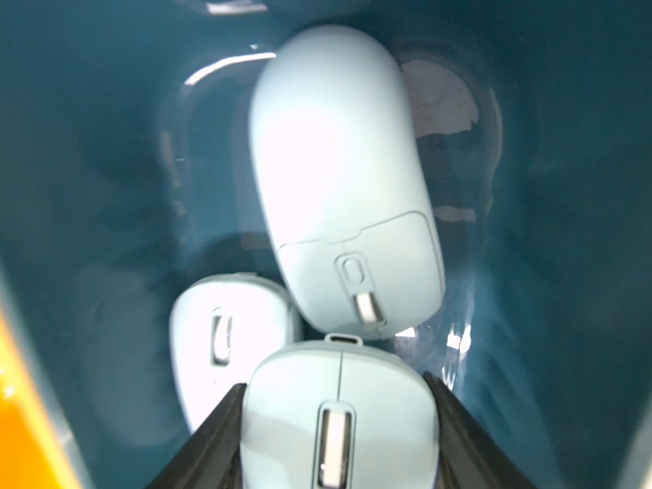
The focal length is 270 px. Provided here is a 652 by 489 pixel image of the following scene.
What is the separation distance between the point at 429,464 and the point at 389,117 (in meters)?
0.090

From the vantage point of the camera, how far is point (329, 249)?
0.289 feet

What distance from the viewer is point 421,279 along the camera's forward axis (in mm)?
91

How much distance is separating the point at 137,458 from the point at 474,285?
0.492 feet

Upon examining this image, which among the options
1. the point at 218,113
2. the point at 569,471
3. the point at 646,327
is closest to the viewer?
the point at 646,327

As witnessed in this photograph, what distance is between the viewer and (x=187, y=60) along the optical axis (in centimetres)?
9.5

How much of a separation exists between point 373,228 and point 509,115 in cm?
6.0

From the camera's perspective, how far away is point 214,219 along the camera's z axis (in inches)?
4.85

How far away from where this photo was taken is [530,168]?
3.52 inches

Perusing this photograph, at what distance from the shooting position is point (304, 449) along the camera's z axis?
7.5 centimetres

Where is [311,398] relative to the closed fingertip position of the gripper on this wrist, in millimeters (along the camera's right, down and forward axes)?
(-7, -10, -20)

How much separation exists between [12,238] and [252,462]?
0.084 m

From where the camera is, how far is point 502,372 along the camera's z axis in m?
0.114

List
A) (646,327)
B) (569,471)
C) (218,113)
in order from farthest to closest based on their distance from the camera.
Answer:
1. (218,113)
2. (569,471)
3. (646,327)

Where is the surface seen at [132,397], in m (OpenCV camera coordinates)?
(-0.074, 0.055, 0.108)

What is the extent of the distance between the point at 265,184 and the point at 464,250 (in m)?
0.081

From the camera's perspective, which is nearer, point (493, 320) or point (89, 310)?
point (89, 310)

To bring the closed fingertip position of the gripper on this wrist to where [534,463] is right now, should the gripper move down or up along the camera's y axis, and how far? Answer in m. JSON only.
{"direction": "down", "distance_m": 0.023}

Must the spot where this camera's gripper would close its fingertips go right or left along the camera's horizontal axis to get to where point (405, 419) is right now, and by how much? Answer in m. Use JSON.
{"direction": "right", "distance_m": 0.019}

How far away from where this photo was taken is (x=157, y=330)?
0.117 meters

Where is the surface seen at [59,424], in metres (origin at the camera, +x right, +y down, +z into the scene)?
(-0.085, 0.053, 0.090)

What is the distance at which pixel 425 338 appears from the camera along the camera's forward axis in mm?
127

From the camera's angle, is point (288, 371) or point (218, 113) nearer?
point (288, 371)

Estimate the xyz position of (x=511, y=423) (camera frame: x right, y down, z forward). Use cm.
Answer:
(7.4, 6.7, 10.9)

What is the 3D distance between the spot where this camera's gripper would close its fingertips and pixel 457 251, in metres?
0.070
